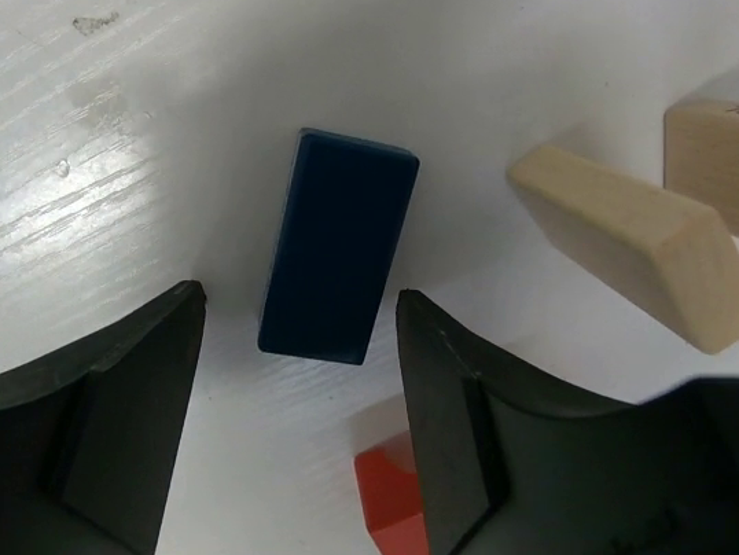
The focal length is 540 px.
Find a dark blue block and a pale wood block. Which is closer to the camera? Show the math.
Dark blue block: at (350, 187), depth ~ 13.4 cm
Pale wood block: at (653, 242), depth ~ 9.7 cm
Comparison: 9.7 < 13.4
Closer to the camera: pale wood block
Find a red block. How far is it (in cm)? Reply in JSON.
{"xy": [383, 469], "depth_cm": 16.9}
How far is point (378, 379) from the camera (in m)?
0.168
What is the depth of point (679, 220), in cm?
9.7
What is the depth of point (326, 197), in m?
0.134
